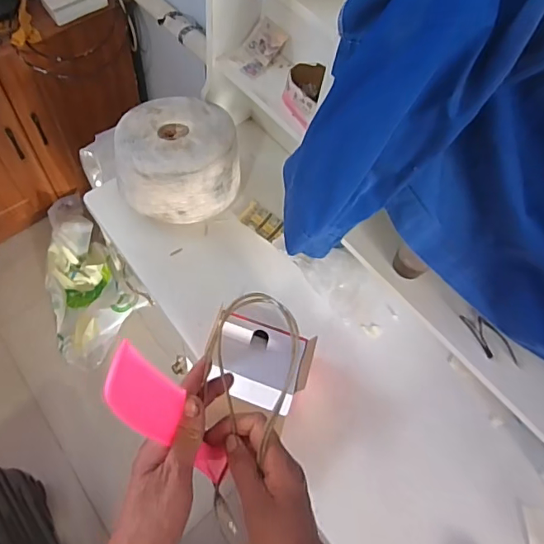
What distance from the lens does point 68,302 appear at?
4.668 feet

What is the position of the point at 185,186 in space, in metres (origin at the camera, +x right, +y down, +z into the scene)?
(-0.140, -0.138, 0.731)

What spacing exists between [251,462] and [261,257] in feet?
1.363

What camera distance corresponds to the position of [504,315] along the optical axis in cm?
64.0

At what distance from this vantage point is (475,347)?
69.5cm

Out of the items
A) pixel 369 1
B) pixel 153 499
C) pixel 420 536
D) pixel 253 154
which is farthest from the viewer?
pixel 253 154

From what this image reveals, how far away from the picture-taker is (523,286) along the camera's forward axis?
2.016ft

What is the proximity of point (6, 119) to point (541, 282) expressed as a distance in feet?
3.899

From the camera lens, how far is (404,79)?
1.445ft

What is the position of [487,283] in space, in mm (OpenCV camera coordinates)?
(256, 5, 637)

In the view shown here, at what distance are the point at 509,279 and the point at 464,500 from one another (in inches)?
12.20

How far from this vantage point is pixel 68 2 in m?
0.996

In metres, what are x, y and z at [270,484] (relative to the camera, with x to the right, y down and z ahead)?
(-0.007, 0.168, 0.435)

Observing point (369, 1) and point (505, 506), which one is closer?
point (369, 1)

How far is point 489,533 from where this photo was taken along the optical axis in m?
0.717

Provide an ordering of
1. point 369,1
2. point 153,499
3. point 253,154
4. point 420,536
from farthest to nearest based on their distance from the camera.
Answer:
point 253,154 > point 420,536 > point 369,1 > point 153,499

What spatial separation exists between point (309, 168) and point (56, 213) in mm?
1091

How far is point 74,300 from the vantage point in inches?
56.33

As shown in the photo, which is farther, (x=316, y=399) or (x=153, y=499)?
(x=316, y=399)

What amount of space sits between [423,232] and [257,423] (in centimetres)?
32.1

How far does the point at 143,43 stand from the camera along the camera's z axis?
1.284 m

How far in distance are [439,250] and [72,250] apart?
114.8 cm

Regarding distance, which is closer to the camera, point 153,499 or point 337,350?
point 153,499
